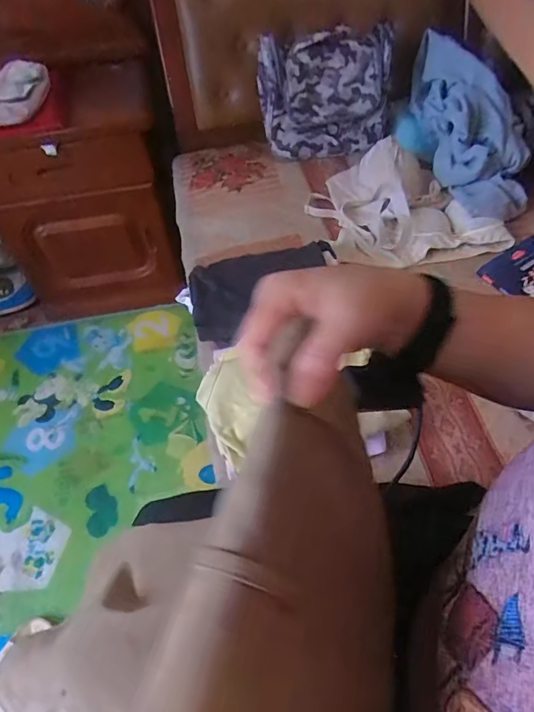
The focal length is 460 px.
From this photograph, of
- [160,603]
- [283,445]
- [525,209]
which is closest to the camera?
[283,445]

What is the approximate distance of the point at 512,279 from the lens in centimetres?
77.2

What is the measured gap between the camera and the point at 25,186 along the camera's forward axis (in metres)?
1.044

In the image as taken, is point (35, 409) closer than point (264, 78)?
No

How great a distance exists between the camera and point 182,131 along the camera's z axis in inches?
40.34

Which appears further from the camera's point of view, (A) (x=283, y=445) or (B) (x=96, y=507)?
(B) (x=96, y=507)

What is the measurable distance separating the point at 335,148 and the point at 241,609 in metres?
0.955

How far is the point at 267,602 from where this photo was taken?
19.4 cm

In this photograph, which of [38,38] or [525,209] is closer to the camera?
[525,209]

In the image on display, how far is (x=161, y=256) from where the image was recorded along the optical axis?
1.185 meters

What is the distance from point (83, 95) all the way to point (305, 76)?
60.8 centimetres

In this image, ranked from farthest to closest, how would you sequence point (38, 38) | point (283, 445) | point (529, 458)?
point (38, 38) > point (529, 458) > point (283, 445)

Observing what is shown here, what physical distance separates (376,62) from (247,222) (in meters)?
0.363

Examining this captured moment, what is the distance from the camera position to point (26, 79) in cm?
92.6

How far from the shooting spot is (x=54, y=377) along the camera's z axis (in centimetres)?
125.2

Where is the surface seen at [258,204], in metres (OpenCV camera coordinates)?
(-0.016, -0.299, 0.918)

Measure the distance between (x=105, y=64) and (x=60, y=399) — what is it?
0.808 metres

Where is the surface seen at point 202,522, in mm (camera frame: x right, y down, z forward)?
(-67, 173, 481)

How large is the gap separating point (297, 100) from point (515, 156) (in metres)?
0.407

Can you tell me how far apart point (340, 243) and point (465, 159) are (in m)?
0.251

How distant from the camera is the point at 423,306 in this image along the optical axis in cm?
30.2

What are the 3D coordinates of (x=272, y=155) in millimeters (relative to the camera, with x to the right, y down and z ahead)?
(11, -422, 976)

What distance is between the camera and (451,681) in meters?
0.239
